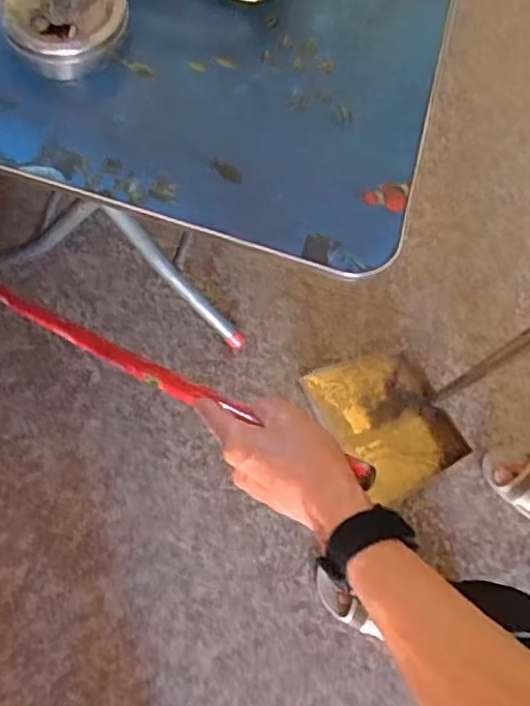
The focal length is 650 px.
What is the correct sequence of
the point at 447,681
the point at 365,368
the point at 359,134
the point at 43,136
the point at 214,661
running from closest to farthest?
the point at 447,681
the point at 43,136
the point at 359,134
the point at 214,661
the point at 365,368

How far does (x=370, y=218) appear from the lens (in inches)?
24.13

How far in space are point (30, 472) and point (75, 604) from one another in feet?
0.755

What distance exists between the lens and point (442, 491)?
1274mm

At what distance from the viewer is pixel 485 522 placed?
4.184ft

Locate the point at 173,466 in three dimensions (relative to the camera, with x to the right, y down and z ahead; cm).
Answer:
(-17.4, 20.1, 121.4)

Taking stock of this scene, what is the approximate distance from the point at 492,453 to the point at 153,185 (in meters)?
0.957

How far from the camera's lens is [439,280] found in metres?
1.404

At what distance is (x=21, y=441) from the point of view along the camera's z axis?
1171 millimetres

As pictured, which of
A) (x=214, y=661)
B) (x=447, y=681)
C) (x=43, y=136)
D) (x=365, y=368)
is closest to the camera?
(x=447, y=681)

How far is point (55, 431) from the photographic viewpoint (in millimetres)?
1187

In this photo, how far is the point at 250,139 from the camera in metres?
0.618

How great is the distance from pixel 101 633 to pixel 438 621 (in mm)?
864

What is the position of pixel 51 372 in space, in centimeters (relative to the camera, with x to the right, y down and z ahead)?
(-42.0, 3.4, 123.9)

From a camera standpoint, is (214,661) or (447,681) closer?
(447,681)

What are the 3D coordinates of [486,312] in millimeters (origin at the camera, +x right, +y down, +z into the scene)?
(444, -93, 1396)

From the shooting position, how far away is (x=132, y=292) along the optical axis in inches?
50.65

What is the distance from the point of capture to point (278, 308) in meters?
1.339

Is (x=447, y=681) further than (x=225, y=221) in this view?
No

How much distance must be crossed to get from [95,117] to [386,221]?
0.295 m

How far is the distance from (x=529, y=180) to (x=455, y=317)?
389 mm

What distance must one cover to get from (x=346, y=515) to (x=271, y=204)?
28.7 centimetres

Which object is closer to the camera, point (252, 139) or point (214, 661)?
point (252, 139)
